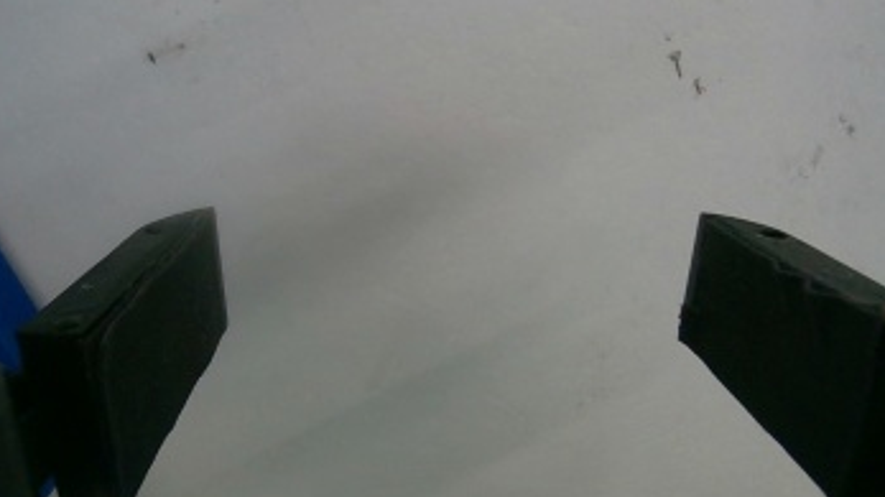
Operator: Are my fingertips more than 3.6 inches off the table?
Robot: no
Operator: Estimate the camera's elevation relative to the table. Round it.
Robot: 6 inches
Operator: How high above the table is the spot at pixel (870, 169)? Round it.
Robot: 0 inches
